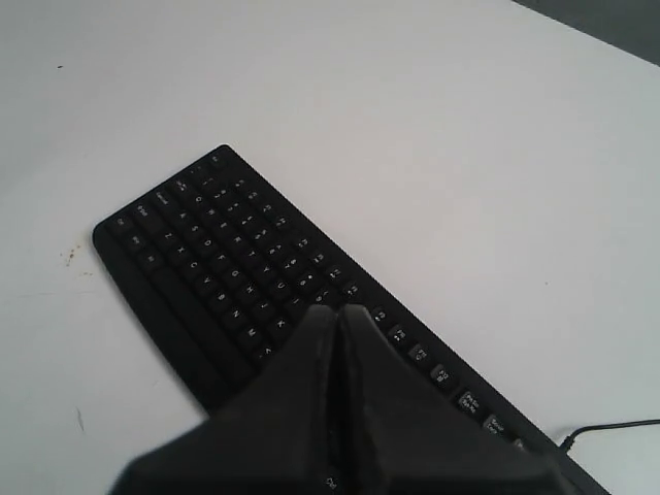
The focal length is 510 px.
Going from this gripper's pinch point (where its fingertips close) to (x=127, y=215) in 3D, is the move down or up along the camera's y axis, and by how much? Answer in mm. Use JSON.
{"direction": "up", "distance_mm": 43}

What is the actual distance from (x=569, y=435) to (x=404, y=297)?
0.14 meters

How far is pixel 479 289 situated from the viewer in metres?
0.40

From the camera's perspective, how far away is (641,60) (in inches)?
22.04

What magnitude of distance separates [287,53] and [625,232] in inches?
15.43

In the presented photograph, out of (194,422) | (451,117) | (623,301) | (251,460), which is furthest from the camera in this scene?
(451,117)

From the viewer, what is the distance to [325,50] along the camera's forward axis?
587 millimetres

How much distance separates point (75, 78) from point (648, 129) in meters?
0.60

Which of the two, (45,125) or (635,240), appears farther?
(45,125)

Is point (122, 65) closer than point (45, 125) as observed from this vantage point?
No

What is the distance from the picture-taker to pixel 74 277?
0.42 metres

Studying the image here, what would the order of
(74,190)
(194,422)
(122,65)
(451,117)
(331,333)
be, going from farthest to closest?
(122,65) → (451,117) → (74,190) → (194,422) → (331,333)

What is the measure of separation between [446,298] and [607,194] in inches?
7.28

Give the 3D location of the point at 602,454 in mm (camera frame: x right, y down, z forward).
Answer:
(177, 147, 331)

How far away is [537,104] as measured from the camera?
52.5 centimetres

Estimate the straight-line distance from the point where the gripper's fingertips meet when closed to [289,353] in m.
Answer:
0.03

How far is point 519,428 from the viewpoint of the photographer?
1.066ft

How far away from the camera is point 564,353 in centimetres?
37.1

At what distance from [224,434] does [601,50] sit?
641mm

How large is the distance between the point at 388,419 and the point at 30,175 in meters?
0.51

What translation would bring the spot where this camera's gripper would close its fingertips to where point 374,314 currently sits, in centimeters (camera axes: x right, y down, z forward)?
(3.1, 2.9, 24.0)

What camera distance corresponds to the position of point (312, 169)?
47.6 cm

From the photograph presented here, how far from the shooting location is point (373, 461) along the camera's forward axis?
0.183 feet

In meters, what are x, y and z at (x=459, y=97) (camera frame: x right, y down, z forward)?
(0.136, -0.134, 0.533)

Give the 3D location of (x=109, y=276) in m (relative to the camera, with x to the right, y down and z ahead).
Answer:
(-0.178, 0.041, 0.415)

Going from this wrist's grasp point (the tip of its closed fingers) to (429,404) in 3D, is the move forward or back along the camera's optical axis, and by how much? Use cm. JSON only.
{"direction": "back", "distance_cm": 4.6}
